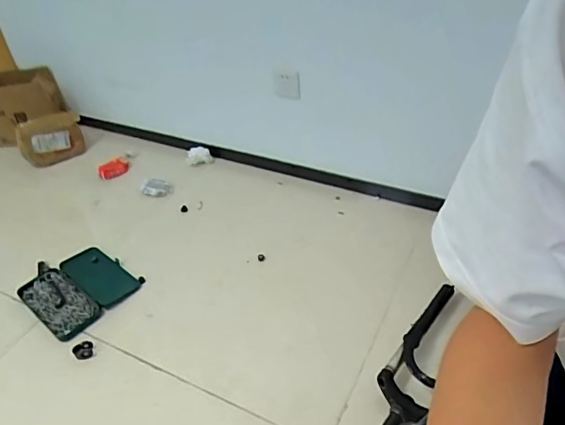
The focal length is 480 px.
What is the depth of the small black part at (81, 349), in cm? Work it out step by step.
Edges: (71, 350), (93, 350)
Real span ≈ 5.2 cm
Span in the image = 93 − 71 = 22 px
Distance = focal length × real span ÷ span in the image = 480 × 5.2 ÷ 22 = 113.5 cm
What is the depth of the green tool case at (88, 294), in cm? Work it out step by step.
Edges: (38, 318), (118, 259)
Real span ≈ 27.3 cm
Span in the image = √((118 − 38)² + (318 − 259)²) = 99 px
Distance = focal length × real span ÷ span in the image = 480 × 27.3 ÷ 99 = 132.4 cm
